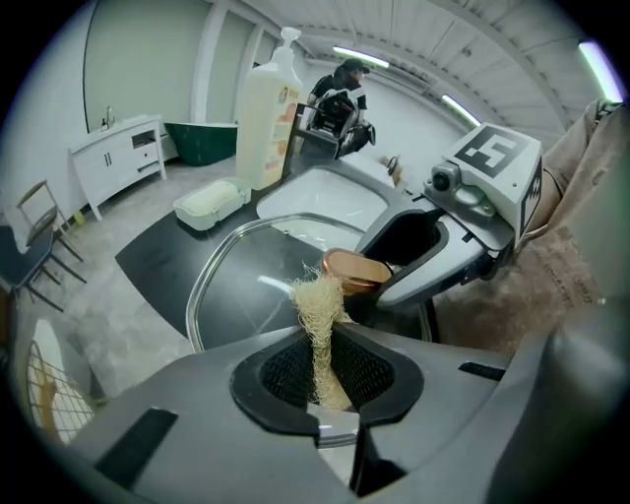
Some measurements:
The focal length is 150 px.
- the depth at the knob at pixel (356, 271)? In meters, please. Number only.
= 0.123
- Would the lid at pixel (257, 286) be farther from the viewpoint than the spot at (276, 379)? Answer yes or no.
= yes
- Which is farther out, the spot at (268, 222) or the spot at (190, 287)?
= spot at (268, 222)
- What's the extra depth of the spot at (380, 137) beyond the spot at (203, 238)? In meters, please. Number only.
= 3.017
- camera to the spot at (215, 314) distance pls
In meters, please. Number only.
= 0.123
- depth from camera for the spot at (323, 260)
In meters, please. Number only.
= 0.123
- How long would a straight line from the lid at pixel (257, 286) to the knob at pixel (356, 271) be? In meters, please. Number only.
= 0.110
